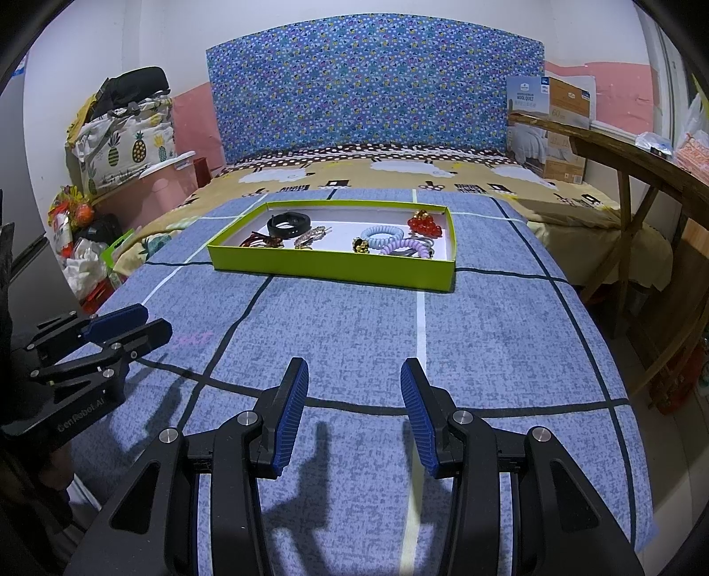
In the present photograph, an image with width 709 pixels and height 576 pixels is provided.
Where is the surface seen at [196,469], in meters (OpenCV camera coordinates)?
(-0.047, 0.052, 0.060)

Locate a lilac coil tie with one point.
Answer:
[409, 243]

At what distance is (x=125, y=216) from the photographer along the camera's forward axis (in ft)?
2.910

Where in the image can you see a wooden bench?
(641, 155)

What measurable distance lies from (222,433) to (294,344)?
0.143 m

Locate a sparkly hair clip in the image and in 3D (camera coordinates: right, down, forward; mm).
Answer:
(310, 236), at (-55, -80, 352)

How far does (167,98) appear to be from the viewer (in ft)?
2.546

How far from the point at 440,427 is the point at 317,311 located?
0.178 metres

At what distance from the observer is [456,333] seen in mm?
204

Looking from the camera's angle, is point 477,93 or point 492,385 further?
point 477,93

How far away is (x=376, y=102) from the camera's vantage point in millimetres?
1179

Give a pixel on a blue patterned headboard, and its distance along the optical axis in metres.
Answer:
[376, 88], 1.127 metres

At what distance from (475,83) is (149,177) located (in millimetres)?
1661

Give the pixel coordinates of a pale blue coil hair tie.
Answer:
(382,234)

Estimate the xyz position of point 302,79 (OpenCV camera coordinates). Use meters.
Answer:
(-0.270, -1.172, 1.107)

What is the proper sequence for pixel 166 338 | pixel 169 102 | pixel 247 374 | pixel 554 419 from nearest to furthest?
1. pixel 554 419
2. pixel 166 338
3. pixel 247 374
4. pixel 169 102

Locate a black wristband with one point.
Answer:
[288, 222]

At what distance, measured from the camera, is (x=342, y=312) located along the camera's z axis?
0.235m

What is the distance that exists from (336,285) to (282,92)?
147.0cm

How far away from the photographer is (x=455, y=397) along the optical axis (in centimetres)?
16.0

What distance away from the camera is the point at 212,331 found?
221mm

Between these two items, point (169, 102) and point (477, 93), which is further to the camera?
point (477, 93)

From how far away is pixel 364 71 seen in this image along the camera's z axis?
1.067 meters
